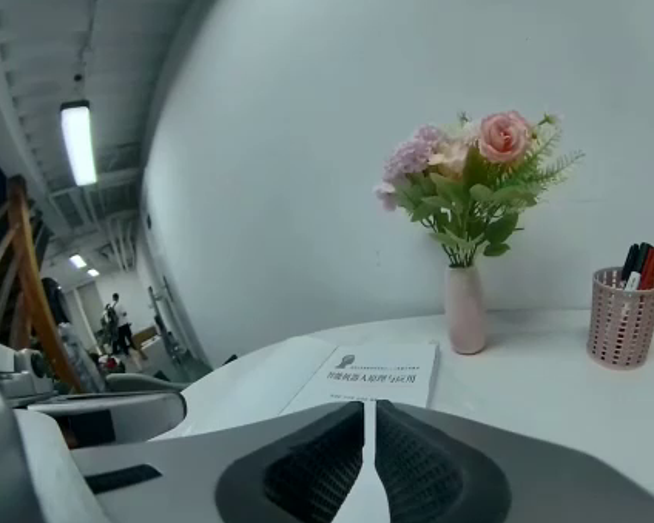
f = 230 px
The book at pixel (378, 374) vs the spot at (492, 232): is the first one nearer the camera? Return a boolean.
false
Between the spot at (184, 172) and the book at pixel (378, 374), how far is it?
146.2 cm
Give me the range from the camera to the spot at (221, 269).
115.1 cm
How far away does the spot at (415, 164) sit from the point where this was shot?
25.0 cm
